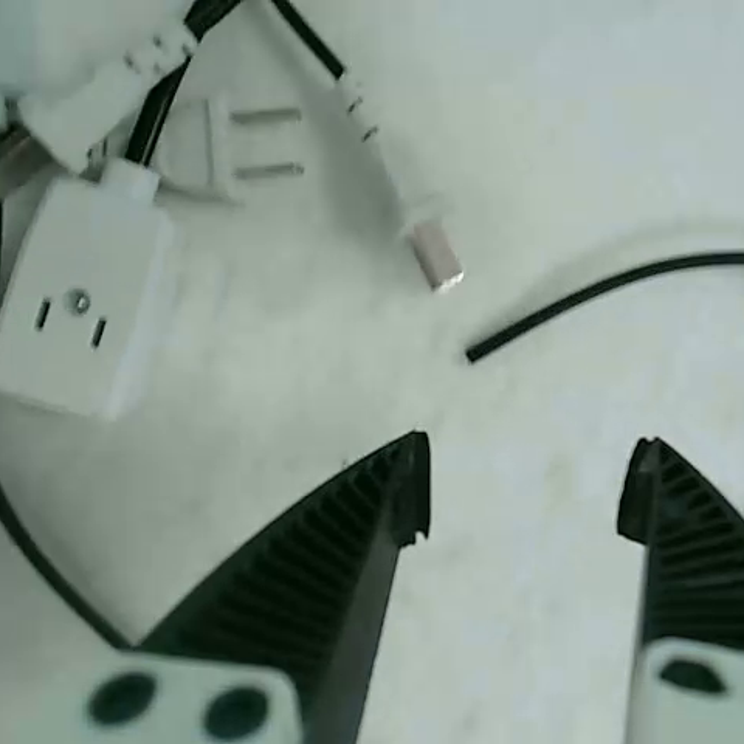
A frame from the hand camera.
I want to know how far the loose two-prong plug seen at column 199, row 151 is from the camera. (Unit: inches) 6.9 in
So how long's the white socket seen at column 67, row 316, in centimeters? 5.9 cm
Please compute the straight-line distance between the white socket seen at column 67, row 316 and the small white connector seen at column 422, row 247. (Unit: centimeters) 8.3 cm
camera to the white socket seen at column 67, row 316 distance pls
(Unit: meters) 0.159 m
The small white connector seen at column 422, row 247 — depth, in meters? 0.178 m
